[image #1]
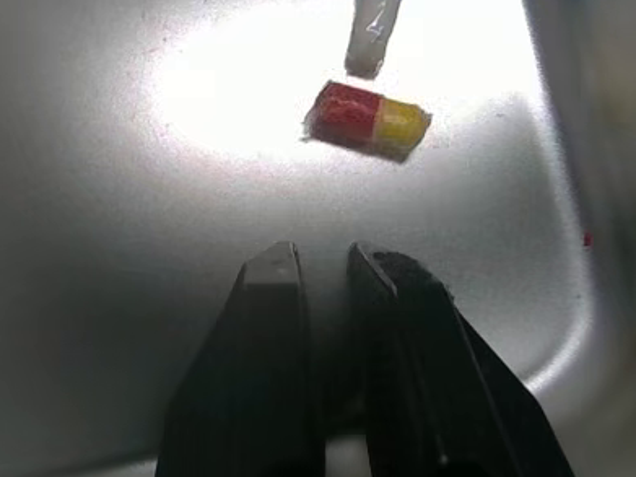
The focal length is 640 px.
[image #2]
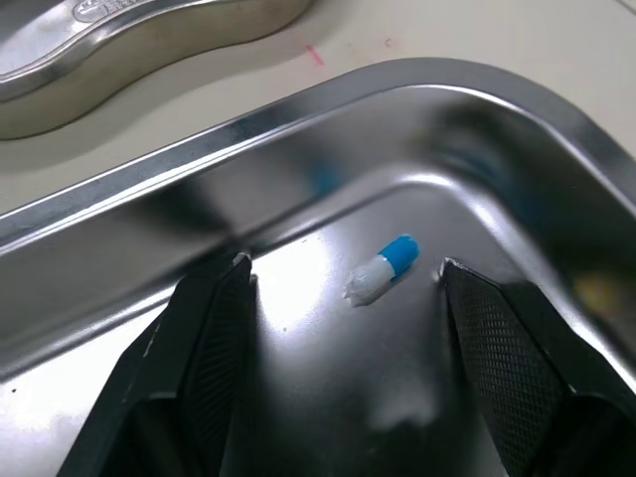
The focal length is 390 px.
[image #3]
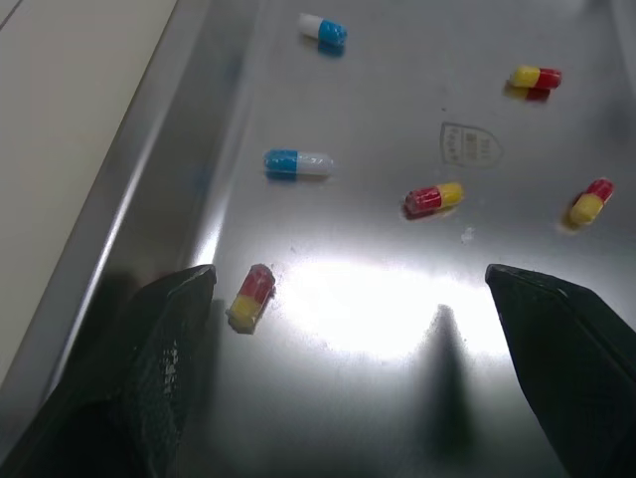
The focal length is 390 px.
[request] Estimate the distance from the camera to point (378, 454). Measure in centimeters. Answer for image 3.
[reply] 9.7
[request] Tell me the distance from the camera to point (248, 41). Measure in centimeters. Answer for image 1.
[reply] 10.7
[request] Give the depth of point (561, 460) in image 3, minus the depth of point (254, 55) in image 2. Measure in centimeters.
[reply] -6.6
